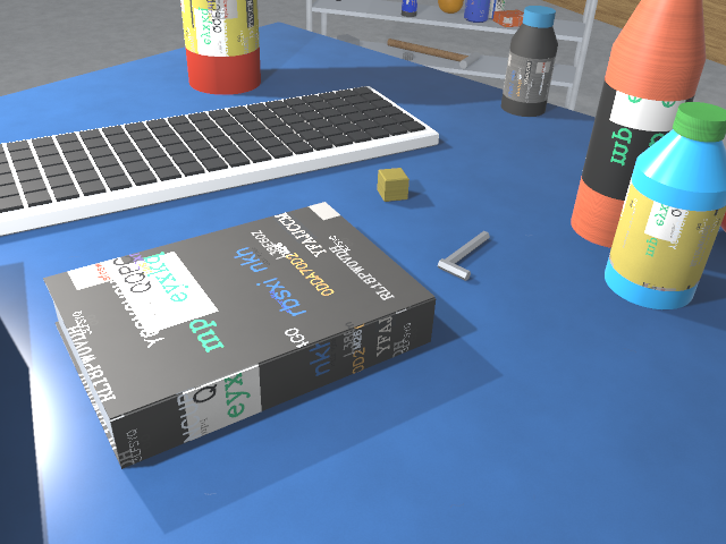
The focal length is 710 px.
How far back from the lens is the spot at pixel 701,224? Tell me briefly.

17.0 inches from the camera.

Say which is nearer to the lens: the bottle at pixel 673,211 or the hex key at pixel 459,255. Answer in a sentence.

The bottle is closest.

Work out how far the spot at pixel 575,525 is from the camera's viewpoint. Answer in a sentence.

The depth is 12.9 inches.

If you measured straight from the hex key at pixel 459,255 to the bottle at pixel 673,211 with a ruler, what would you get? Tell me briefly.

Estimated: 5.6 inches.

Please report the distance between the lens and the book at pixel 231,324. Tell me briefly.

About 15.2 inches.

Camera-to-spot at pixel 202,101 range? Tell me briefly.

Somewhere near 28.6 inches.

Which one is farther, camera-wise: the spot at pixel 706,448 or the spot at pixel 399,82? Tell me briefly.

The spot at pixel 399,82, I'd say.

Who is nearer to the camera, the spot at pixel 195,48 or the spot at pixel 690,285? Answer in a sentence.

The nearer one is the spot at pixel 690,285.

